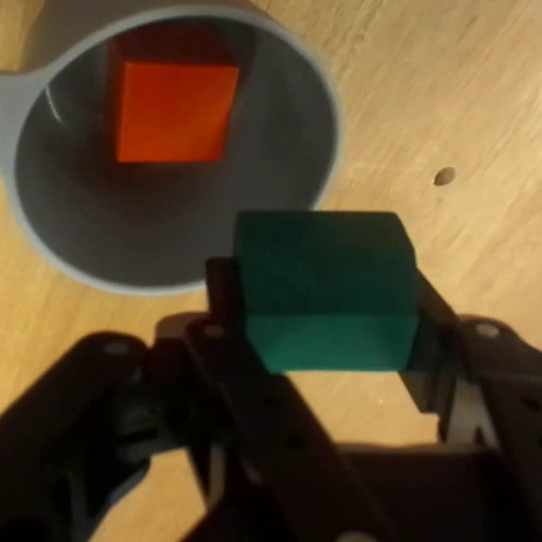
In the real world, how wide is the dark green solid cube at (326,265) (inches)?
1.6 inches

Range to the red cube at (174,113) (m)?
0.181 meters

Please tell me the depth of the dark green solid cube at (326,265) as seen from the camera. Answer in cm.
14.5 centimeters

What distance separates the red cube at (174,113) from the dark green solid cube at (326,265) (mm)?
64 millimeters

